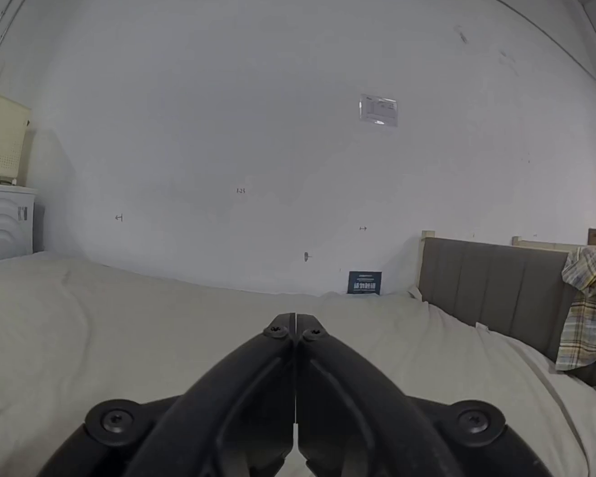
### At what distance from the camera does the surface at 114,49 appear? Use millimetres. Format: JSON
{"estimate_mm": 1034}

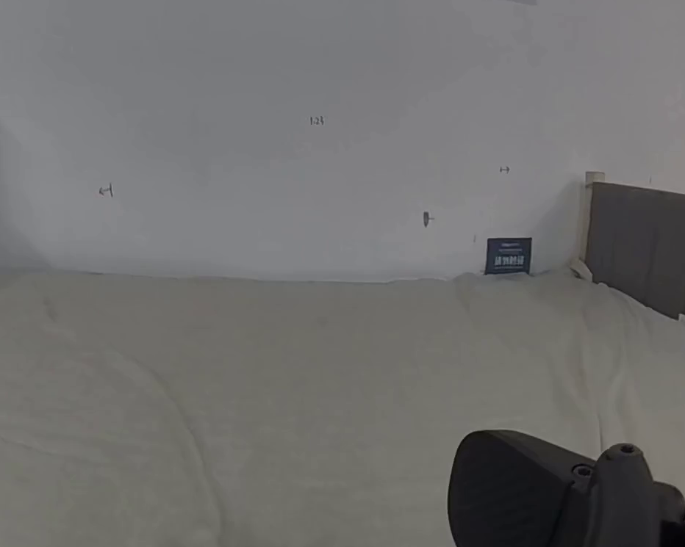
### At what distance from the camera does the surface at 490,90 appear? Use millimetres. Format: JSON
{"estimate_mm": 1225}

